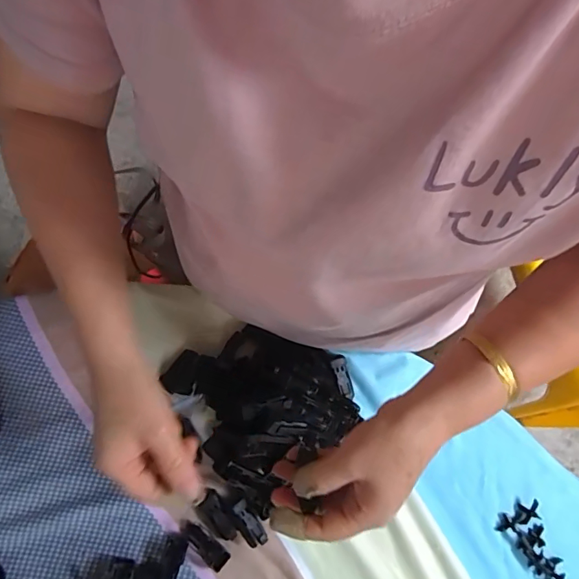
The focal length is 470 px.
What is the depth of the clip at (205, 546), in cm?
44.5
